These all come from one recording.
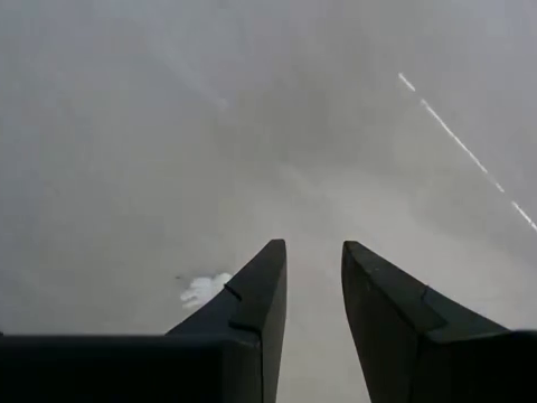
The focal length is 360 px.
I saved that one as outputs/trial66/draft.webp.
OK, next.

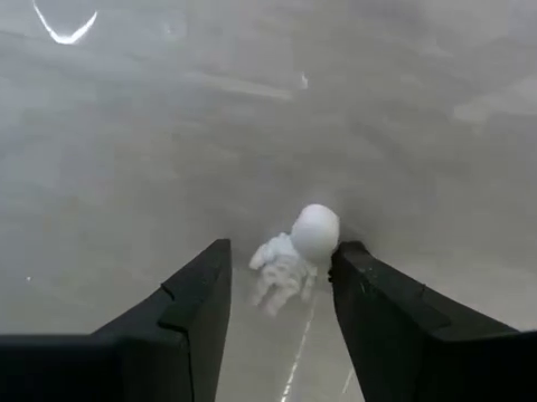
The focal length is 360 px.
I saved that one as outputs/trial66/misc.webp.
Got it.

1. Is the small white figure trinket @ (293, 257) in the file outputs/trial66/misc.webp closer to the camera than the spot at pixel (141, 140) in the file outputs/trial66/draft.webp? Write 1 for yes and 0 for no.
1
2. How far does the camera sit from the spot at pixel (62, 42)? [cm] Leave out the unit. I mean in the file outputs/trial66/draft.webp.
20.2
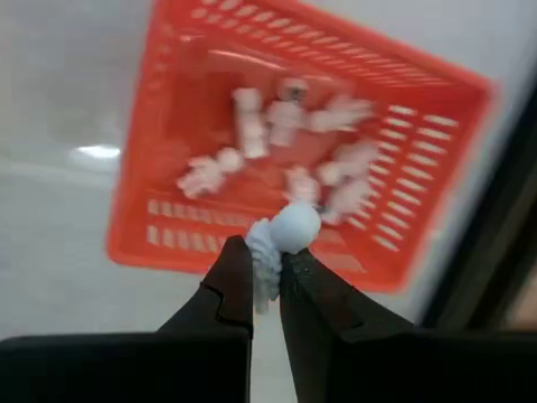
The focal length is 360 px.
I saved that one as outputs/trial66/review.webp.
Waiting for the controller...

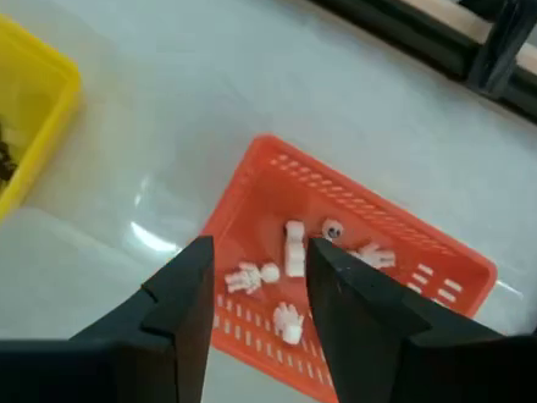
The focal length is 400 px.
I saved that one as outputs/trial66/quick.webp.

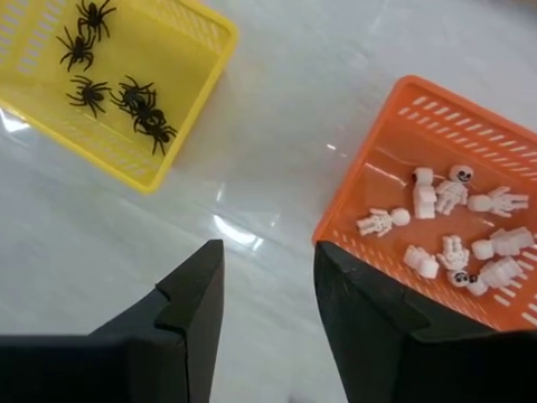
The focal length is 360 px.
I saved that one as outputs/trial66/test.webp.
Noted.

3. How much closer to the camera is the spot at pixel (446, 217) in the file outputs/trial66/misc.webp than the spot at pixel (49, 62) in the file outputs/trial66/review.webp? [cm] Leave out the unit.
7.0
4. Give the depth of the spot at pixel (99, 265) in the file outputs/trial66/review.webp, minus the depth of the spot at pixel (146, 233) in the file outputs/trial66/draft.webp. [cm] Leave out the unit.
-3.1
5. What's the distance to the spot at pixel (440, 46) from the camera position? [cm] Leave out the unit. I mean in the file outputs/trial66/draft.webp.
18.6
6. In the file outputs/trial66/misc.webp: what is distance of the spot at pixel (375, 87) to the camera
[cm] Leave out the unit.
7.8
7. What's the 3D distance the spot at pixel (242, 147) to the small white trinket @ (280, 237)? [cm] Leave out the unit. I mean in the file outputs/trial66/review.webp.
9.9
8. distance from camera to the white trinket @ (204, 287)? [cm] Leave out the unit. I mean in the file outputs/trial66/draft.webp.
23.7
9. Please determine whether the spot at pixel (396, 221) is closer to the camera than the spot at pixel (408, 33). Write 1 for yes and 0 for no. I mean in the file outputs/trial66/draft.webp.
0
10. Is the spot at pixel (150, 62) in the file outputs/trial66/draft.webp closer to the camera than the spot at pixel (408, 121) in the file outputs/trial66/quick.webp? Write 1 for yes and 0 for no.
1
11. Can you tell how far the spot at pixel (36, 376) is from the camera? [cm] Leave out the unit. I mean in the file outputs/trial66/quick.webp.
3.2
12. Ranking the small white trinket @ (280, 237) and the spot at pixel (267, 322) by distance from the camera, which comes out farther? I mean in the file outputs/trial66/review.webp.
spot at pixel (267, 322)
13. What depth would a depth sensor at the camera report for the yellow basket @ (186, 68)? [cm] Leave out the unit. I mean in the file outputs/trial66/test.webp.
25.8
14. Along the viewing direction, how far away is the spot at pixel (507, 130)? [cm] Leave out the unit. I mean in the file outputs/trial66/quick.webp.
28.1
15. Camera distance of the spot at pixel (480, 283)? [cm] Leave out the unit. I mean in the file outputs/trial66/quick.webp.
23.1
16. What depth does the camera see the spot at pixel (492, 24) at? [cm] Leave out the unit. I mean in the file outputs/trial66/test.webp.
25.3
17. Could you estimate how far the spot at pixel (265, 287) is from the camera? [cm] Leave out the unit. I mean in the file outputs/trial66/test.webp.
28.1
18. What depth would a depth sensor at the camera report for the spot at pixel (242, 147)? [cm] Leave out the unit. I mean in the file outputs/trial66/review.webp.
19.0
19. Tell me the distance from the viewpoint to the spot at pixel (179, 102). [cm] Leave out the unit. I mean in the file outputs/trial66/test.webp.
26.0
